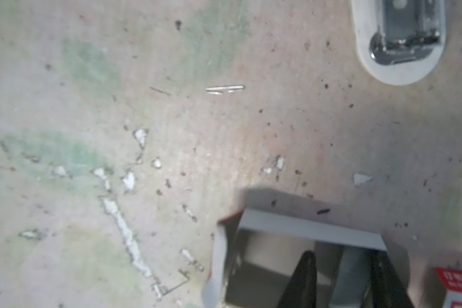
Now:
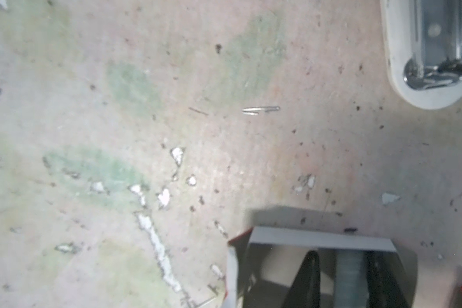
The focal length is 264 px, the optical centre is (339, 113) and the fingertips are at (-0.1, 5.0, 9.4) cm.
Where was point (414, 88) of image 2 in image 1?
[381, 64]
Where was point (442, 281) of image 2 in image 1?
[416, 262]
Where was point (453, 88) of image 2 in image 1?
[421, 62]
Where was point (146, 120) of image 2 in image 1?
[106, 100]
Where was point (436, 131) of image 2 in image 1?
[407, 109]
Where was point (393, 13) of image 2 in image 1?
out of view
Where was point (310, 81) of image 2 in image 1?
[275, 58]
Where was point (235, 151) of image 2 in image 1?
[200, 132]
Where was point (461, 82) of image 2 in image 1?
[429, 56]
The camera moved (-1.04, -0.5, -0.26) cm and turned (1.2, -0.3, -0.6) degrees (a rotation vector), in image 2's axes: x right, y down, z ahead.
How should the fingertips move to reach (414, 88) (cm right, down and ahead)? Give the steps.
In image 1: (381, 64)
Lens distortion: small
With the camera's turn undone = (381, 64) rotated by (-1.2, 0.3, 0.6) degrees = (383, 70)
Parallax in x = 383 − 414 = -31 px
Pixels from centre = 383 − 339 = 44 px
Depth = (focal length × move right − pixels from centre × move ahead) / parallax = (264 × (-1.04) − 44 × (-0.26)) / (-31) = (-274.56 − (-11.44)) / (-31) = -263.12 / (-31) = 8.5 cm
Right of the camera = (x − centre x) × depth / focal length = (414 − 339) × 8.5 / 264 = 2.4 cm
Down from the camera = (y − centre y) × depth / focal length = (88 − 113) × 8.5 / 264 = -0.8 cm
Offset = (right, down, depth) − fingertips = (2.4, -0.8, 8.5) − (-0.1, 5.0, 9.4) = (2.5, -5.8, -0.9) cm
Between the fingers? no
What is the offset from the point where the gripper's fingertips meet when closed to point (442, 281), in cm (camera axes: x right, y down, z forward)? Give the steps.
In image 1: (416, 262)
Lens distortion: small
With the camera's turn undone = (416, 262) rotated by (-1.2, 0.3, 0.6) degrees = (417, 270)
Parallax in x = 417 − 442 = -25 px
Pixels from centre = 417 − 339 = 78 px
Depth = (focal length × move right − pixels from centre × move ahead) / parallax = (264 × (-1.04) − 78 × (-0.26)) / (-25) = (-274.56 − (-20.28)) / (-25) = -254.28 / (-25) = 10.2 cm
Right of the camera ≈ 4.0 cm
Down from the camera ≈ 6.1 cm
Offset = (right, down, depth) − fingertips = (4.0, 6.1, 10.2) − (-0.1, 5.0, 9.4) = (4.1, 1.1, 0.8) cm
Between the fingers? maybe
